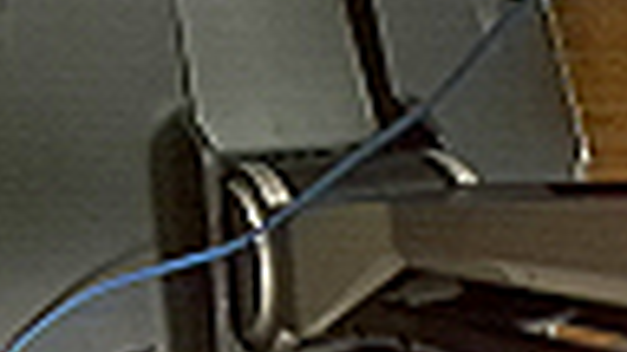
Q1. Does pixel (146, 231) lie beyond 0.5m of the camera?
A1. no

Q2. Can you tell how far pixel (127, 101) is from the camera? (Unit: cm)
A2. about 41.9cm

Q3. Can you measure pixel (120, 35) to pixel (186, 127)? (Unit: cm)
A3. about 8.5cm

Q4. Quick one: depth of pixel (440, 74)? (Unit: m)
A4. about 0.570m

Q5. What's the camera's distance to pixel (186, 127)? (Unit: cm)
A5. about 43.2cm

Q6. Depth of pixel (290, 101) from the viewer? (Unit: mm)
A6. about 519mm

